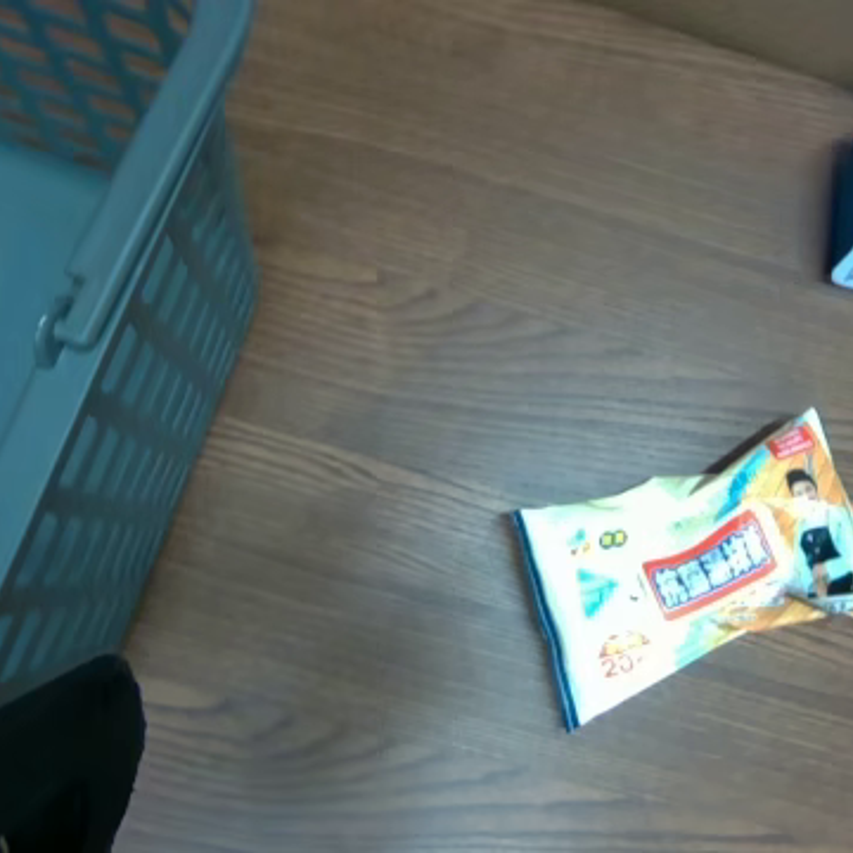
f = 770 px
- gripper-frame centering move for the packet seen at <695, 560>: Right 10.0 cm; down 20.7 cm
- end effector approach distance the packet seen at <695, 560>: 31.7 cm
